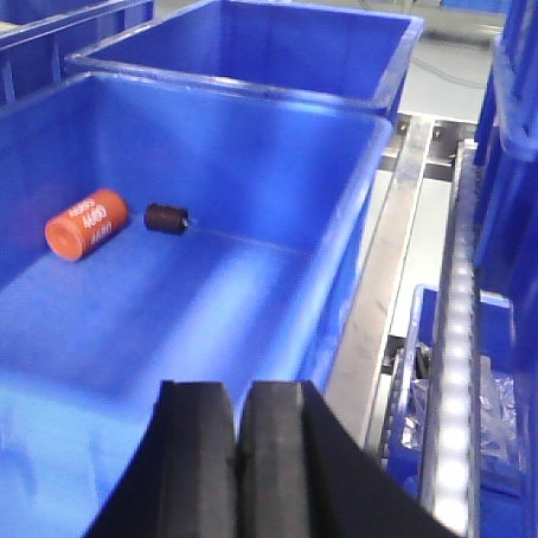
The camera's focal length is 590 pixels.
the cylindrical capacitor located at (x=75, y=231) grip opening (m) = 0.046
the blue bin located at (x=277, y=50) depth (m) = 1.043
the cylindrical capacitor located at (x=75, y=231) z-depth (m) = 0.576
